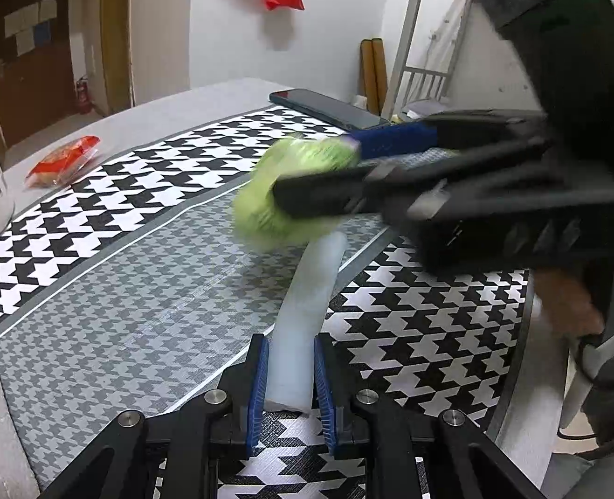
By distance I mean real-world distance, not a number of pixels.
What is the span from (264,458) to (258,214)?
102mm

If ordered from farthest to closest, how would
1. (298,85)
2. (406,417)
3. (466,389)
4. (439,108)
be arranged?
(298,85)
(439,108)
(466,389)
(406,417)

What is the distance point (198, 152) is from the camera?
0.247m

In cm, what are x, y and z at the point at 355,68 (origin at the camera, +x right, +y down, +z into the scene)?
(38.0, -135.1, 181.2)

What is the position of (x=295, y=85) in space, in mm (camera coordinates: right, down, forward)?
(-53, -980, 1509)

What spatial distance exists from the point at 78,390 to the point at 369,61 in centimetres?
232.7

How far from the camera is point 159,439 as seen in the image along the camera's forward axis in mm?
58

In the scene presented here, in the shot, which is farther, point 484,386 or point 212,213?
point 212,213

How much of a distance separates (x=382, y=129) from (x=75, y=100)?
149.04 inches

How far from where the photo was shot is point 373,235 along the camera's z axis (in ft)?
0.648

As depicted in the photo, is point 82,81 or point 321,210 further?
point 82,81

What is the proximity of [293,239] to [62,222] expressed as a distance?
18.9 cm

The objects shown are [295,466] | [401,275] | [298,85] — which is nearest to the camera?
[295,466]

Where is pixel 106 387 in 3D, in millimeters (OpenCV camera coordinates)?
(-93, 63, 97)

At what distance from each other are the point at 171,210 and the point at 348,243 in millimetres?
124

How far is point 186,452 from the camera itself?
0.051 m

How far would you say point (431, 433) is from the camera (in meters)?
0.065

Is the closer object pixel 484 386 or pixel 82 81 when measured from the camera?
pixel 484 386

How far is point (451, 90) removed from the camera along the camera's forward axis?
1663mm

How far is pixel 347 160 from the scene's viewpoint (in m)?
0.126

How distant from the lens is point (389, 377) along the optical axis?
0.127 meters

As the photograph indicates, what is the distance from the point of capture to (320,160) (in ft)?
0.366

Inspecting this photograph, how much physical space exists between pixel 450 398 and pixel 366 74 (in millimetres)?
2257
